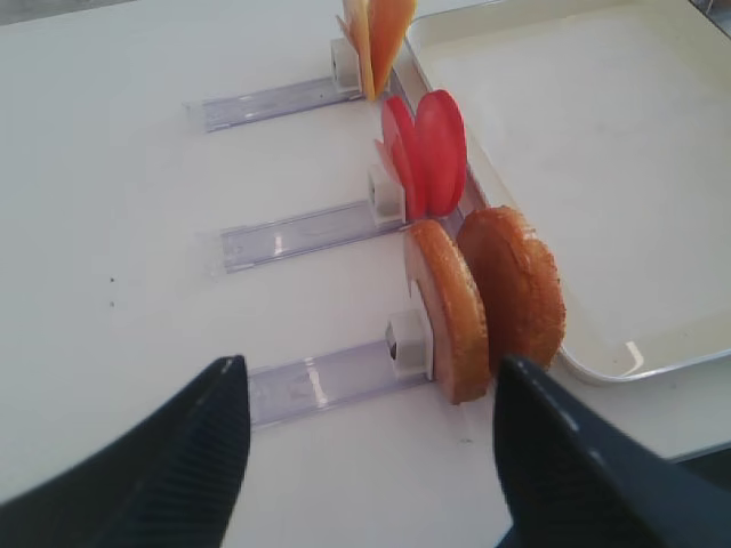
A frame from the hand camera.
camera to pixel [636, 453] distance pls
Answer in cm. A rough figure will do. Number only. 8
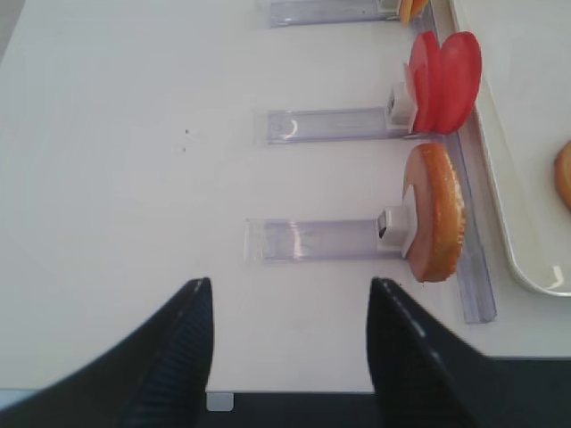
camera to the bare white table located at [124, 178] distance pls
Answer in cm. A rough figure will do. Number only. 40
